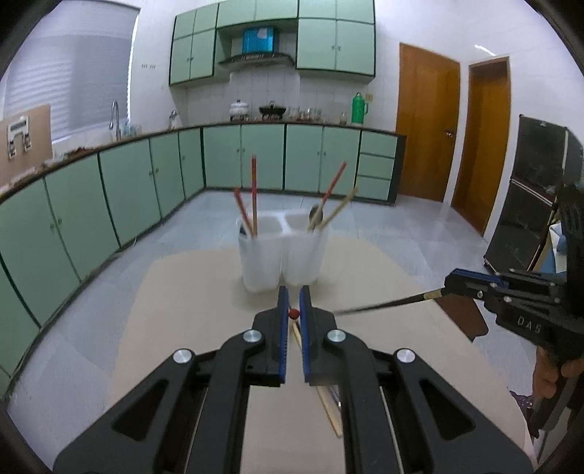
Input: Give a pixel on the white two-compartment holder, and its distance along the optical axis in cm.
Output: (263, 263), 35.4 centimetres
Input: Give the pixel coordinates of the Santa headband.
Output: no Santa headband in this image
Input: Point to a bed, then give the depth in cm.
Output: not found
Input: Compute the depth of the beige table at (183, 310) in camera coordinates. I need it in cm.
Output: 33.6 centimetres
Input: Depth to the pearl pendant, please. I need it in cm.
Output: not in the image
